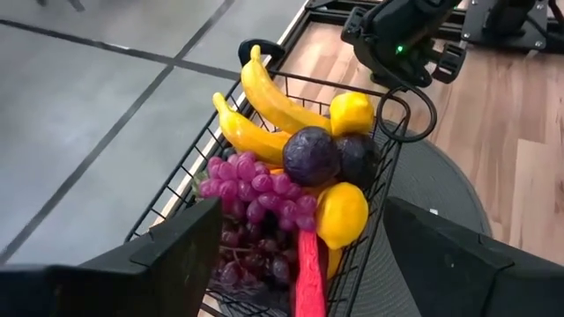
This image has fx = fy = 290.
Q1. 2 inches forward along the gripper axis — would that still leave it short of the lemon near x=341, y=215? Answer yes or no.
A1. yes

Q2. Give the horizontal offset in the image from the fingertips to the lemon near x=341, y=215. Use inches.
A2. right: 1.7 inches

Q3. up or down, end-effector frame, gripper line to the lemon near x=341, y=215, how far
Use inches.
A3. down: 3.3 inches

